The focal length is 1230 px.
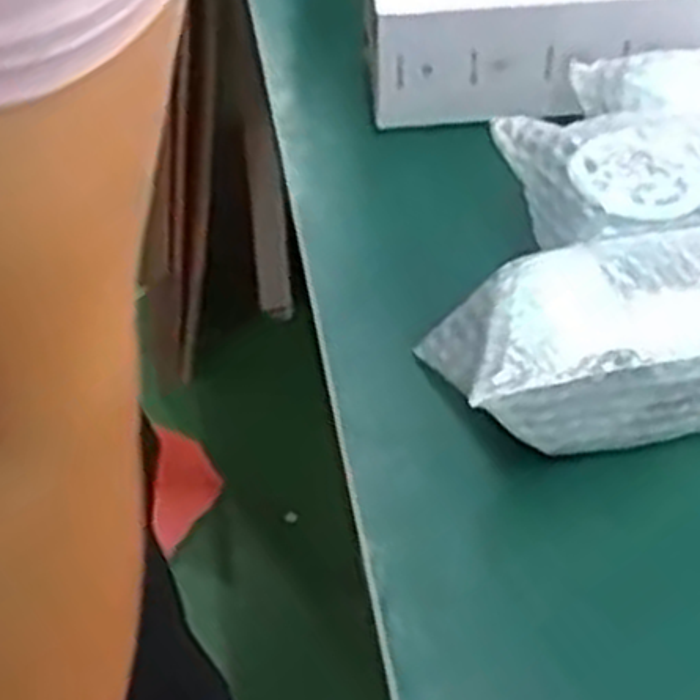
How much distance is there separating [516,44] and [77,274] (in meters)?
0.402

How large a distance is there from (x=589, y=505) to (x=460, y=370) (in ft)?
0.317

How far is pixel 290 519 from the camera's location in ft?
4.582

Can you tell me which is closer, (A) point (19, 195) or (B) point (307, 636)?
(A) point (19, 195)

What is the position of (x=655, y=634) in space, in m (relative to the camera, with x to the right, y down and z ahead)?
(0.135, 0.126, 0.539)

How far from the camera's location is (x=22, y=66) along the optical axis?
23.8 centimetres

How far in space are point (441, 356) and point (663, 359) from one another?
0.096 meters

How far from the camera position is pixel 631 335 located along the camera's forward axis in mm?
464

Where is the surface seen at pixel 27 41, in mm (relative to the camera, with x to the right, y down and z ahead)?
(-61, -58, 233)

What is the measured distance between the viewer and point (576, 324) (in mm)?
464

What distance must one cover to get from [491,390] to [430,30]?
0.835 ft

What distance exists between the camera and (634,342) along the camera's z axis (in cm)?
46.3

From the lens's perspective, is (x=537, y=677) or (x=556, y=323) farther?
(x=537, y=677)

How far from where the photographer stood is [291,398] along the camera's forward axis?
138.3 centimetres

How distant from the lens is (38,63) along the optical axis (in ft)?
0.780

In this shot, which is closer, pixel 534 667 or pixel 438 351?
pixel 438 351

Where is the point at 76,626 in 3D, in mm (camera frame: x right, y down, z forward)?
(-74, 75, 330)

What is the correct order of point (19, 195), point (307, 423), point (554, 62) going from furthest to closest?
point (307, 423), point (554, 62), point (19, 195)

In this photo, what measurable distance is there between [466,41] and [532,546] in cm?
26.1

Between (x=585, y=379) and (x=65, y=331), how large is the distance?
224mm

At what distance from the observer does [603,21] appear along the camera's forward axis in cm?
62.1

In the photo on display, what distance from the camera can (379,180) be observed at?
674mm

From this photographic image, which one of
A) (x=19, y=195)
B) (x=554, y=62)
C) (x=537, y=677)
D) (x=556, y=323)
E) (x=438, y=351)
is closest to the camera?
(x=19, y=195)
